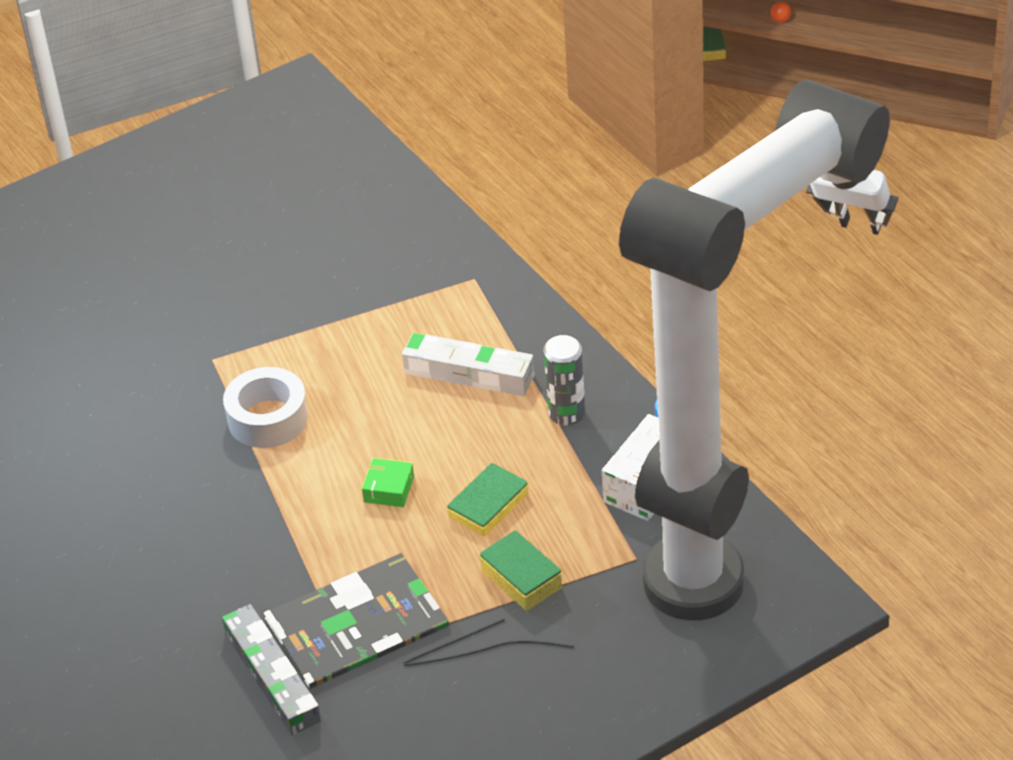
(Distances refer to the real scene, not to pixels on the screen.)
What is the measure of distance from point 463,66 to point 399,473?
7.714 feet

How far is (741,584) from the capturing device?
11.302ft

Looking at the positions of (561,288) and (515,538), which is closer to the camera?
(515,538)

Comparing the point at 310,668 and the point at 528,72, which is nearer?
the point at 310,668

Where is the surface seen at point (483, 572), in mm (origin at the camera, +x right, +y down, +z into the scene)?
(-31, 260, 3518)

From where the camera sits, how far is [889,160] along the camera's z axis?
549.7 cm

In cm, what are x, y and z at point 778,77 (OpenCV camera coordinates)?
(59.4, -66.1, 569.2)

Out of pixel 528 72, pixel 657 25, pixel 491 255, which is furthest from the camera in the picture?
pixel 528 72

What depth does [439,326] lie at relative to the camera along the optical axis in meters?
3.869

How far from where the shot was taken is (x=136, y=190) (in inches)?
162.98

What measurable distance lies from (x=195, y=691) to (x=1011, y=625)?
1.751 meters

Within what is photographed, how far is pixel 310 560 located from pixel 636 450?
472mm

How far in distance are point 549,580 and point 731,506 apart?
0.923 feet

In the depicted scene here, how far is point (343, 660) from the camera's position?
3409 millimetres

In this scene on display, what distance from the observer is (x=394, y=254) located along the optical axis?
3.992 m

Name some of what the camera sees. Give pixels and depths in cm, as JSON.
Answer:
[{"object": "sponge", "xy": [488, 499], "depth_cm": 357.8}]

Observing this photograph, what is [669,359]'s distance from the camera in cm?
313.6

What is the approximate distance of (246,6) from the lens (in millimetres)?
4844
